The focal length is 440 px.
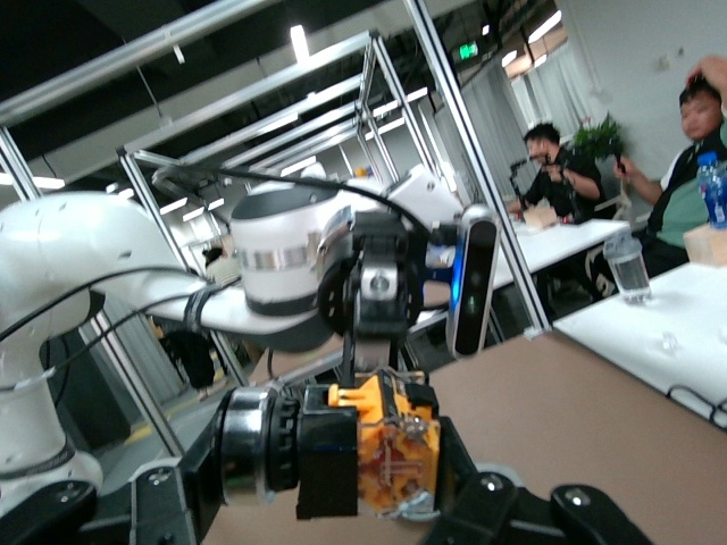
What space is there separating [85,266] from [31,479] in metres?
0.348

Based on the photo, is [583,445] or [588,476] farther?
[583,445]

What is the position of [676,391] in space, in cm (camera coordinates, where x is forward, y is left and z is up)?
(82.2, -58.6, -22.1)

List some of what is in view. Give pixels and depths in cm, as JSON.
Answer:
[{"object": "switch", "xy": [392, 460], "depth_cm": 12.6}]

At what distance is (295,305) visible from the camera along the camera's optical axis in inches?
15.58

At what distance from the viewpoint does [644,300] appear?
120.2 centimetres

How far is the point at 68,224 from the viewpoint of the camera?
45.2 centimetres

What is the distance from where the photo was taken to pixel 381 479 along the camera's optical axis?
0.127 metres

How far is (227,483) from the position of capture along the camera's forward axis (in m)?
0.124

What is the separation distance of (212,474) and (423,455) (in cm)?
6.2

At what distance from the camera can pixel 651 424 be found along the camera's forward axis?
30.48 inches

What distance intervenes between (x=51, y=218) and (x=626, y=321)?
122.7cm

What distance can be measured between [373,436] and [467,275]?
0.191 meters

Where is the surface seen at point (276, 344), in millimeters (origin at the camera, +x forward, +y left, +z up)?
(422, 86, -67)

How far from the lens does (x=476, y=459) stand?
88.7 centimetres

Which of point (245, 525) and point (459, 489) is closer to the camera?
point (459, 489)

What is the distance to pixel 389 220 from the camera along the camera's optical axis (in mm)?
303

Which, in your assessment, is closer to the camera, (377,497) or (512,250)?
(377,497)
